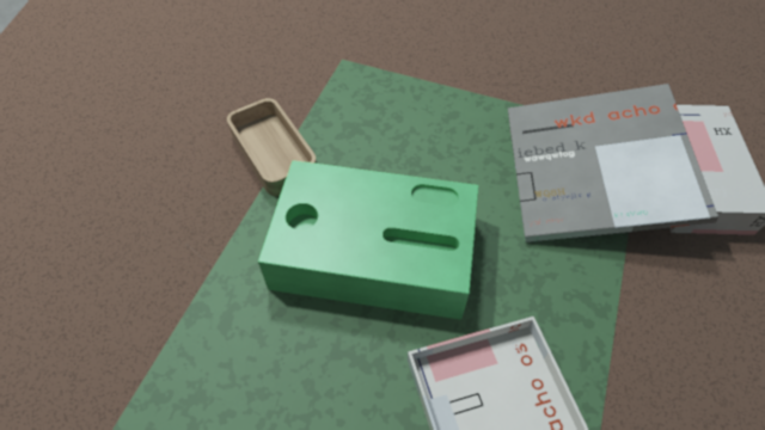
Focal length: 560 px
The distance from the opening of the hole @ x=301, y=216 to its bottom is 0.6in.
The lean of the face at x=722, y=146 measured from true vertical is 90°.
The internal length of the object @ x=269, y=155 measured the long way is 3.3in.
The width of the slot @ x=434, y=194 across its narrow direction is 0.7in.
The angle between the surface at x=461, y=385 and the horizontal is 0°.
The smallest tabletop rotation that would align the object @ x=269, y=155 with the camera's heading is 32°.
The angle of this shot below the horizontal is 55°.
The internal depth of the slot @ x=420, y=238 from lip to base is 0.5in.
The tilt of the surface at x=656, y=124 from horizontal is 14°.
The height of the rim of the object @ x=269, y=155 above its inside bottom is 0.7in.
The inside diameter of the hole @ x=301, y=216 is 0.9in.
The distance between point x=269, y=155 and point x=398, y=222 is 5.8in.
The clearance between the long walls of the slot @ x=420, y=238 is 0.5in.
